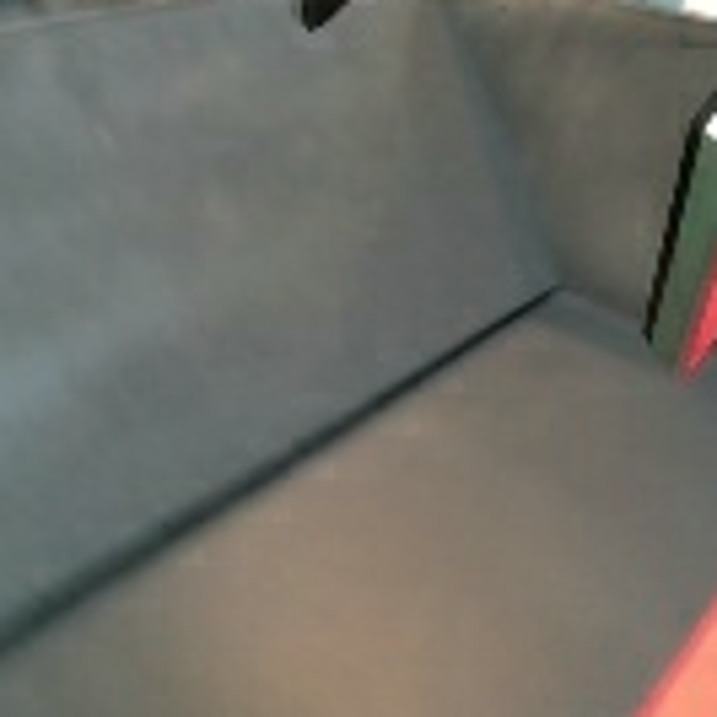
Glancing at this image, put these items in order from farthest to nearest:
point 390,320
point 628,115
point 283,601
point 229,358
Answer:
point 628,115, point 390,320, point 229,358, point 283,601

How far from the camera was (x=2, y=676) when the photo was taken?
328 mm

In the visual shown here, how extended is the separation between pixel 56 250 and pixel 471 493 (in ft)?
0.686

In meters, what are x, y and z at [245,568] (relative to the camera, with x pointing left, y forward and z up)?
(0.047, 0.369, -0.067)

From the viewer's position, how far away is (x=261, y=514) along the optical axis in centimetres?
39.6

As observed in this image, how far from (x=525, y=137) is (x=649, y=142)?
0.093 metres

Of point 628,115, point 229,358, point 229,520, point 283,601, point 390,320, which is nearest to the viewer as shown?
point 283,601

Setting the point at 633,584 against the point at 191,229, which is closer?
the point at 633,584

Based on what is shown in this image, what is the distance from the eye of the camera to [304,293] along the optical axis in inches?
18.00

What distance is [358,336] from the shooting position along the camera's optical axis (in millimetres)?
466

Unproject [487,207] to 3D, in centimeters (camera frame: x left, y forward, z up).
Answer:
(-8.7, 55.7, 7.6)

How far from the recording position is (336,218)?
0.486 m

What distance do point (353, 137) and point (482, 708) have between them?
11.34 inches

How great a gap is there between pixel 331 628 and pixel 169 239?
172mm

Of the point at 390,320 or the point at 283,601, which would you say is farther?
the point at 390,320

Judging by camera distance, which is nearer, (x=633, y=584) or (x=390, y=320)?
(x=633, y=584)

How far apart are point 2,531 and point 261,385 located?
5.00 inches

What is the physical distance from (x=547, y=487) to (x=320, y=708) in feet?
0.490

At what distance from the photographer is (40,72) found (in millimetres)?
420

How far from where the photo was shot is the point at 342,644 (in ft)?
1.095

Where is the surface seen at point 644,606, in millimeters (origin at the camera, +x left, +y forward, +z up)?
(-119, 343, -78)

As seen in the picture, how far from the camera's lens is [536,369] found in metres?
0.492

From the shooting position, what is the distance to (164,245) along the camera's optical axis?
0.424m
